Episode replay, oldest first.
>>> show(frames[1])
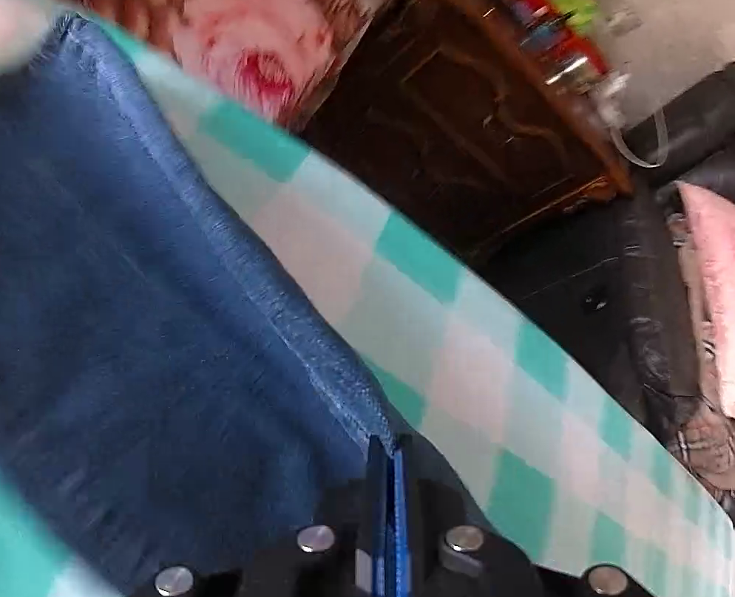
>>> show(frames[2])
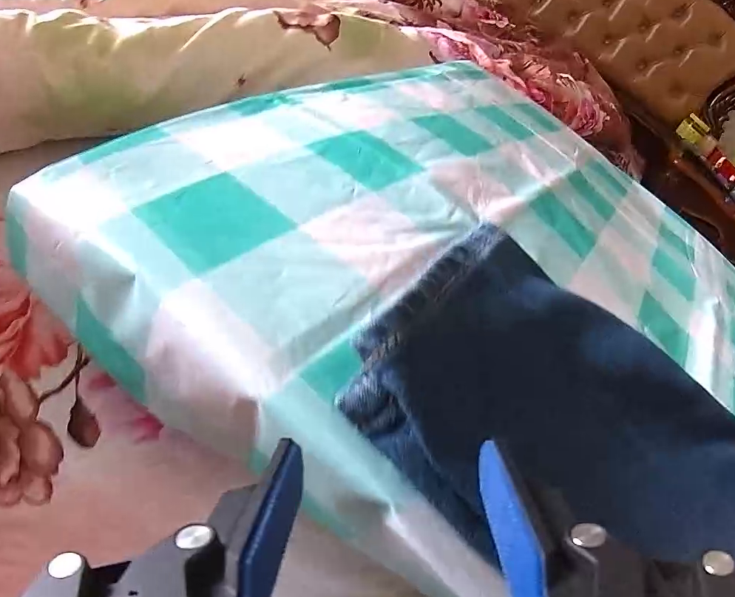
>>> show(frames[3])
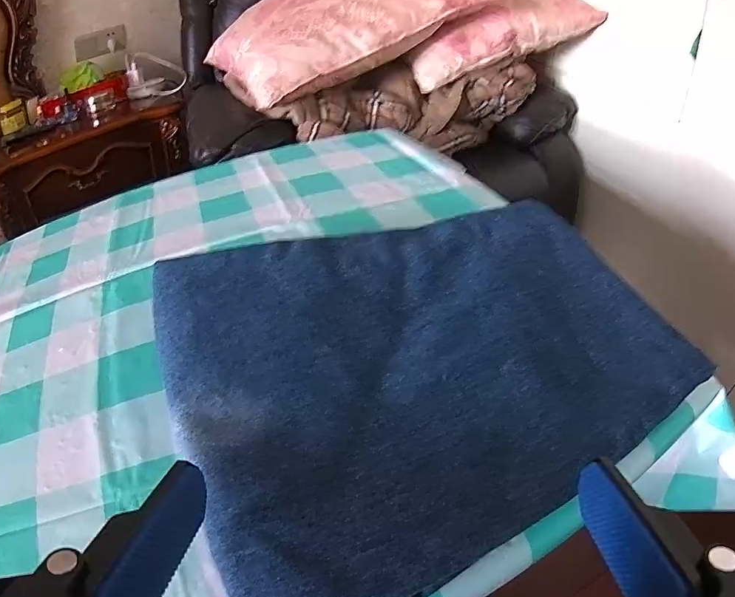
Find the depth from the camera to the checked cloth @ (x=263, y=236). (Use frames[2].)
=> 186 mm
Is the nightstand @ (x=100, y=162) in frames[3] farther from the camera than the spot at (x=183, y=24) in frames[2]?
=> yes
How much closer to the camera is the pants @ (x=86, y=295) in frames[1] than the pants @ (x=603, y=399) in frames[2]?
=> 34 mm
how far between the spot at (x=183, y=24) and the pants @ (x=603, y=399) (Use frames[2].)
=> 434 mm
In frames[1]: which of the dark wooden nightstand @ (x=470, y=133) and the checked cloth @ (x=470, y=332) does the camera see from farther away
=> the dark wooden nightstand
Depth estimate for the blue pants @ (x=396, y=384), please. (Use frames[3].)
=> 260 mm
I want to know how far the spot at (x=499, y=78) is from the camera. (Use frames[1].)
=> 654 mm
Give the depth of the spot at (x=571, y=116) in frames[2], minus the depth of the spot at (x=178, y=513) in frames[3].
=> 665 mm
